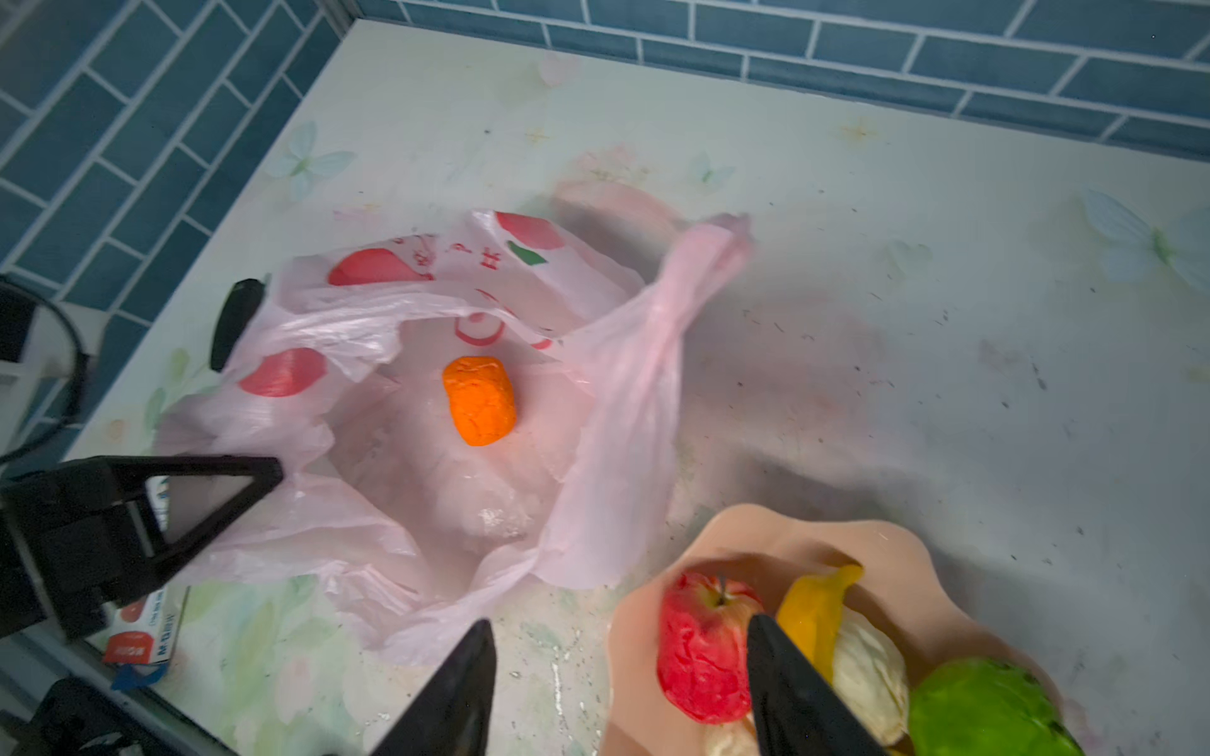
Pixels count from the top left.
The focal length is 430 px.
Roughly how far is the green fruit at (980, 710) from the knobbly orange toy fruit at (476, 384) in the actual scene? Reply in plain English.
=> I get 34.5 centimetres.
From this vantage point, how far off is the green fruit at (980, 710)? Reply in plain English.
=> Looks like 20.4 centimetres.
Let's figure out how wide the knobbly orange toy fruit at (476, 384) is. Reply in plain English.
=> Close to 4.9 centimetres.
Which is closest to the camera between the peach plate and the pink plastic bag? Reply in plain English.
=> The peach plate.
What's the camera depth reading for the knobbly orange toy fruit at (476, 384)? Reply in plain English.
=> About 33.2 centimetres from the camera.
